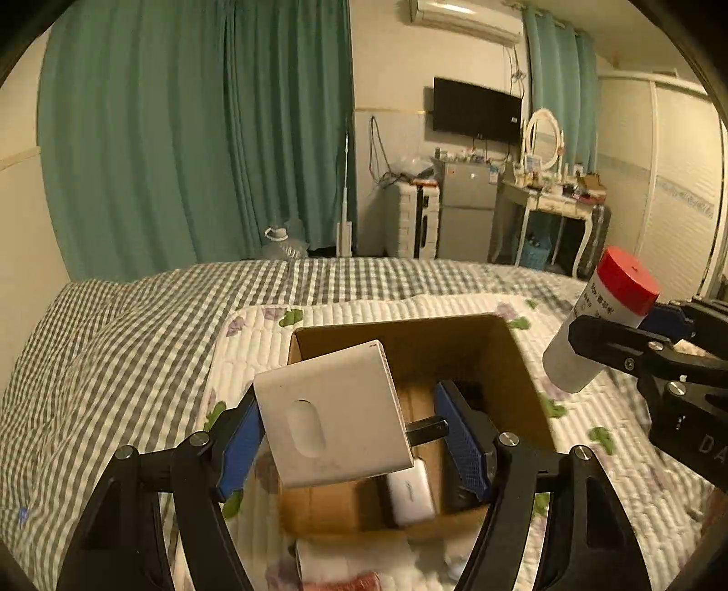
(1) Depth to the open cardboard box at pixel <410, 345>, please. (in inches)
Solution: Roughly 11.5 in.
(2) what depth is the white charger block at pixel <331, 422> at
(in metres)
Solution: Close to 0.091 m.
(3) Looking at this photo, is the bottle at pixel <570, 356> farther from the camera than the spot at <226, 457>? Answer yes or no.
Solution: Yes.
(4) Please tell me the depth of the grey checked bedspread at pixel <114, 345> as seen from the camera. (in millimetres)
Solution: The depth is 278 mm.
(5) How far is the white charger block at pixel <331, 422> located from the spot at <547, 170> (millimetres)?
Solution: It comes to 2537 mm.
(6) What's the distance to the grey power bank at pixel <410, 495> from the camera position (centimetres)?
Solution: 21.4 cm or so.
